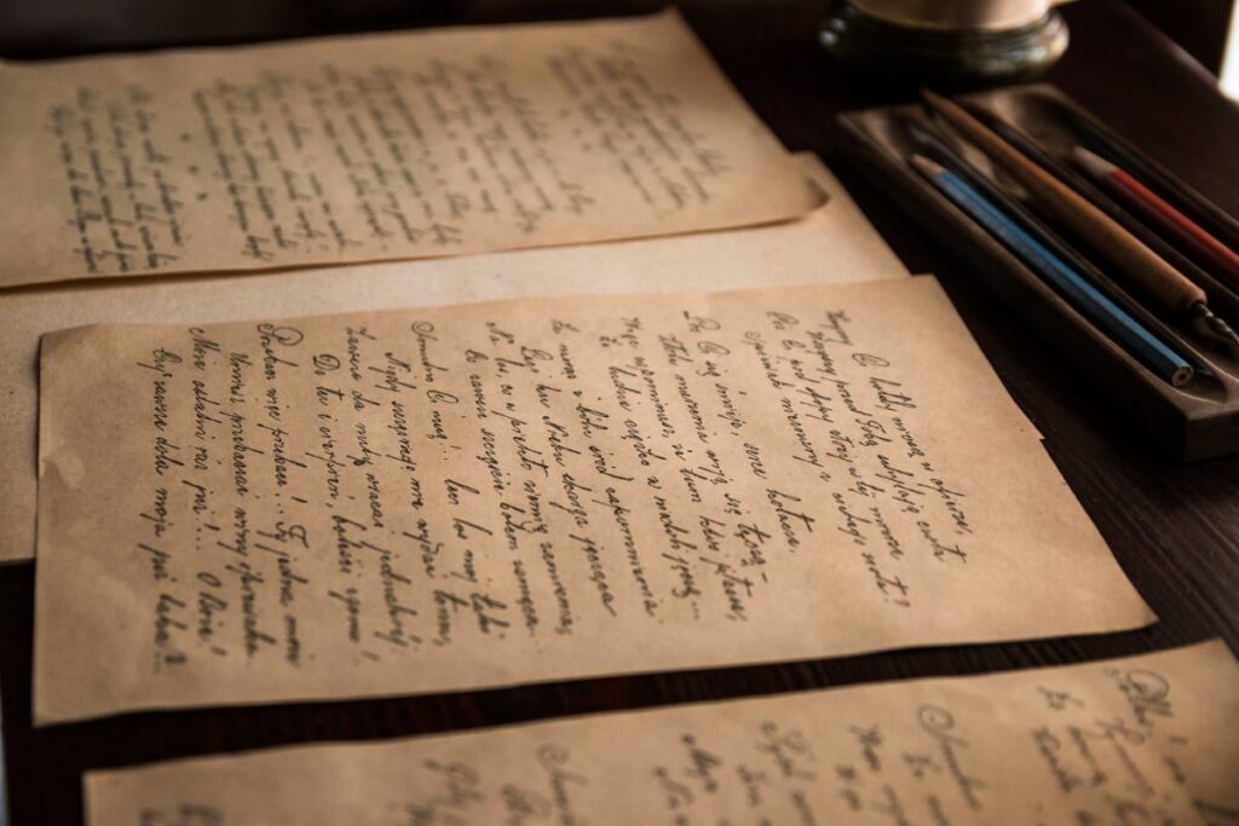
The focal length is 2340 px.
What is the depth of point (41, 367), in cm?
70.5
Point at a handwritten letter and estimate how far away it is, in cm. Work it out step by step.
Location: (539, 495)
Edges: (45, 520), (1050, 477)
Apparent size = sqrt((1050 - 45)^2 + (520 - 477)^2) = 1006 px
Real size: about 28.2 cm
Depth = focal length * real size / apparent size = 2340 * 28.2 / 1006 = 65.6 cm
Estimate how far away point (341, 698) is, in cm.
59.4
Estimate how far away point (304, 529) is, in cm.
64.3
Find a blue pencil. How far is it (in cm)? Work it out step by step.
Location: (1061, 276)
Edges: (915, 155), (1189, 380)
Apparent size = sqrt((1189 - 915)^2 + (380 - 155)^2) = 355 px
Real size: about 11.0 cm
Depth = focal length * real size / apparent size = 2340 * 11.0 / 355 = 72.5 cm
